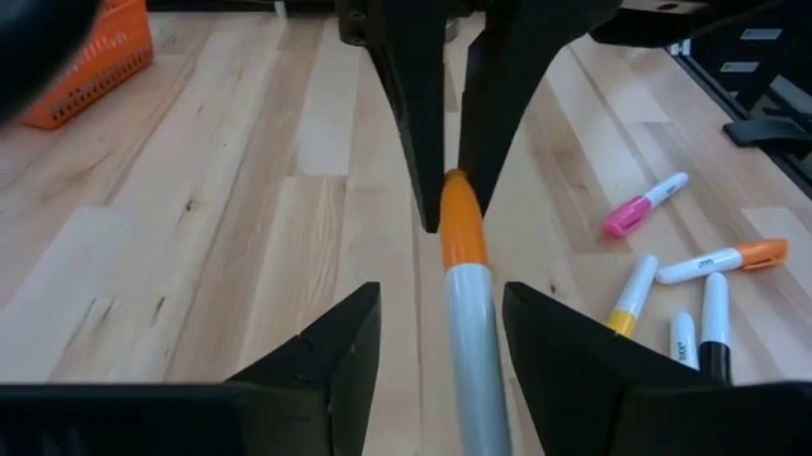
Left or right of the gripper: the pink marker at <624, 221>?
right
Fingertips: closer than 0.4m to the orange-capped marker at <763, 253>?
Yes
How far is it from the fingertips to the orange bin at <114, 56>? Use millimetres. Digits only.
399
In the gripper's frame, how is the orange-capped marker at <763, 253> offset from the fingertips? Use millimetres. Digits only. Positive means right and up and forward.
[195, -37, 121]
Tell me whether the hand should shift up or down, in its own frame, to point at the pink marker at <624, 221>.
down
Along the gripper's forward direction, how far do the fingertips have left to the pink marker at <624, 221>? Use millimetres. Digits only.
145
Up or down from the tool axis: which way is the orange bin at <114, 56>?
up
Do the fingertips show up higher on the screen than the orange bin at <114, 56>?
No
